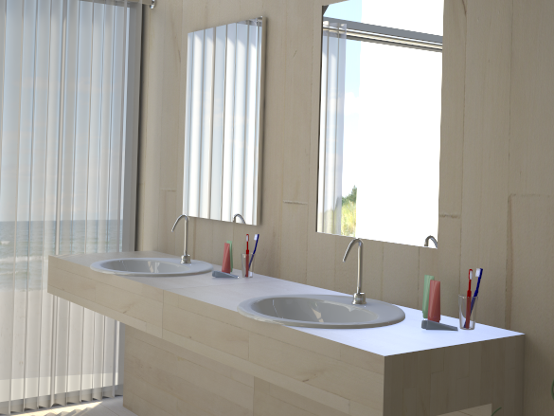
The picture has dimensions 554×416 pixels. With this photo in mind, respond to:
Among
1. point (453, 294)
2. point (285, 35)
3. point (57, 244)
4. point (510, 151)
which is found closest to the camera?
point (510, 151)

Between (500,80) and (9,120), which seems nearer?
(500,80)

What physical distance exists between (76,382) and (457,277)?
7.78 feet

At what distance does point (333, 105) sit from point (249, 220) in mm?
700

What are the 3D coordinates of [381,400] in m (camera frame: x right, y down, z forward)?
(0.26, 0.47, 2.09)

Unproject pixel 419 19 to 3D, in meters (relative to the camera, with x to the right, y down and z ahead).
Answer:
(0.47, -0.62, 2.71)

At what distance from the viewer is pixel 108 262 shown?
3.78 meters

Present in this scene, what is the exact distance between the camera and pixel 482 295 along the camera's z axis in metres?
2.50

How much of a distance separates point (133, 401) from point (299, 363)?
6.81 feet

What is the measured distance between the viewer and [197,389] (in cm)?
369

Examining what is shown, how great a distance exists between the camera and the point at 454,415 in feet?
7.96

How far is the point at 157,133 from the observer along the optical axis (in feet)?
14.2

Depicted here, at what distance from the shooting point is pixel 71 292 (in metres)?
3.83

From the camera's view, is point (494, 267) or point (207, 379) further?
point (207, 379)

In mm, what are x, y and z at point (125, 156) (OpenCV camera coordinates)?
(-776, -265, 4365)

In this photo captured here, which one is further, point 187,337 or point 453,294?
point 187,337

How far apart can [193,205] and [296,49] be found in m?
1.01

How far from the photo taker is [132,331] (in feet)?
13.9

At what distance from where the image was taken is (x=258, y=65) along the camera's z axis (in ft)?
11.4

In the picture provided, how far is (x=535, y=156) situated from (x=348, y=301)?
32.4 inches

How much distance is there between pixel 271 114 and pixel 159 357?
4.32 feet

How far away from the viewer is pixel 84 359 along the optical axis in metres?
4.32

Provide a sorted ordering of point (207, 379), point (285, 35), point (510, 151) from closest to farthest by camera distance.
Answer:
1. point (510, 151)
2. point (285, 35)
3. point (207, 379)
